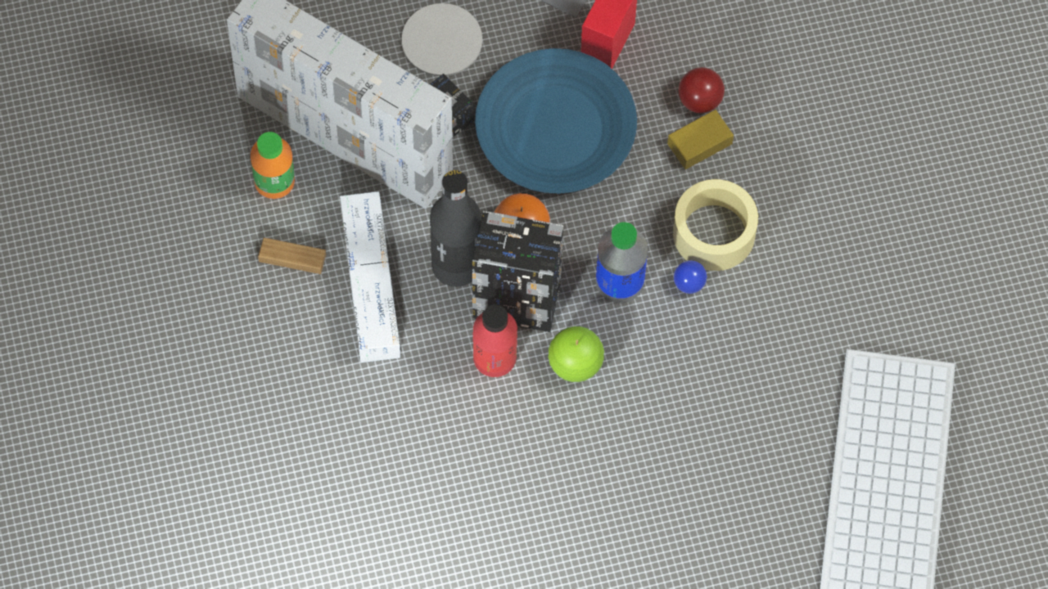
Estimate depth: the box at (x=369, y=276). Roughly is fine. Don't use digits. four hundred eleven centimetres
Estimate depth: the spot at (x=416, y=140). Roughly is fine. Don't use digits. four hundred three centimetres
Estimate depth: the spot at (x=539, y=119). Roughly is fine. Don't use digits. four hundred twenty-three centimetres
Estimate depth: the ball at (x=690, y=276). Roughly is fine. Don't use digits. four hundred eleven centimetres
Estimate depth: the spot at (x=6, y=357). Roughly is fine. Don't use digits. four hundred ten centimetres
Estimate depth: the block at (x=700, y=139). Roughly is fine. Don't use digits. four hundred twenty centimetres
